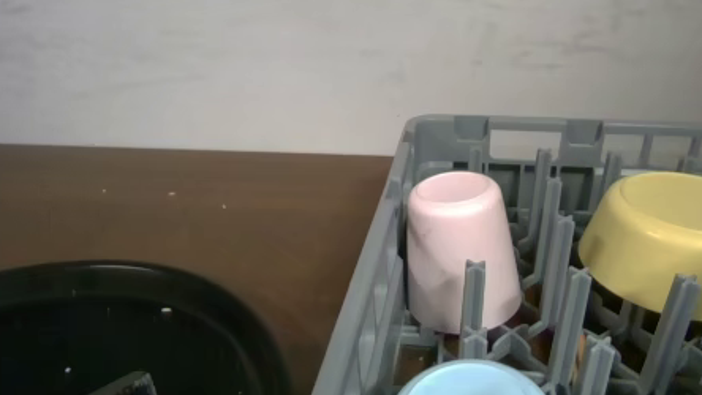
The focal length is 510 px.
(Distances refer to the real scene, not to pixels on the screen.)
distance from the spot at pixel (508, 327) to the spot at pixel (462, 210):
8.8 cm
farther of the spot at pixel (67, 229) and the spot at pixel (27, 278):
the spot at pixel (67, 229)
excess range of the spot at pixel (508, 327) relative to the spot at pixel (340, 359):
11.5 cm
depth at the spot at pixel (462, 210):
29.3 cm
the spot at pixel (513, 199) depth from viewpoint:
46.8 cm
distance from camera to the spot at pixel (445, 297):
30.9 cm
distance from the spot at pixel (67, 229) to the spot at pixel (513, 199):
43.0 cm
